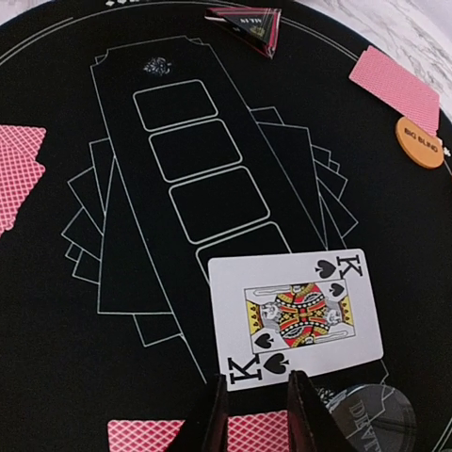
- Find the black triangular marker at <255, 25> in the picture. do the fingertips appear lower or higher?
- lower
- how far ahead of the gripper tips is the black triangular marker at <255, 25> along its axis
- 212 millimetres
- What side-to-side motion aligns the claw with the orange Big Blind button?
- 132 millimetres right
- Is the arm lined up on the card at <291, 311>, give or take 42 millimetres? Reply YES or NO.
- YES
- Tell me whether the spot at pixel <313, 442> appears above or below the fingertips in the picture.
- below
